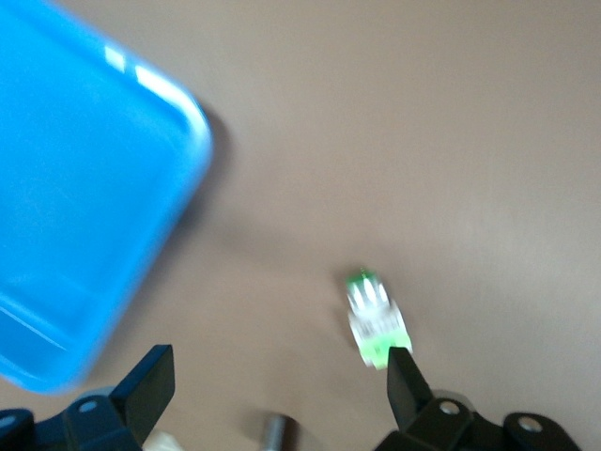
the surface at column 562, row 156 depth value ... 263 millimeters
depth of the surface at column 537, row 163 ... 264 millimeters
the surface at column 464, row 282 camera distance ... 278 millimeters
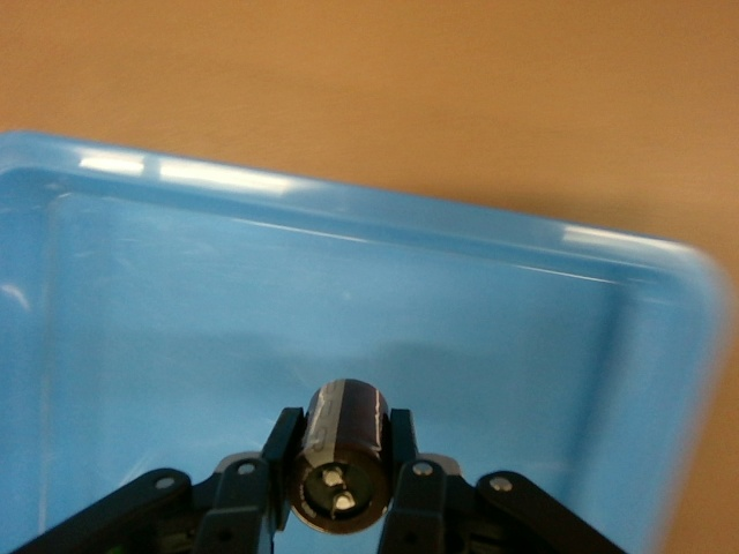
the surface at column 166, row 462 depth value ... 232 millimeters
depth of the surface at column 540, row 316 ... 222 millimeters
the surface at column 118, row 282 camera distance ... 213 millimeters
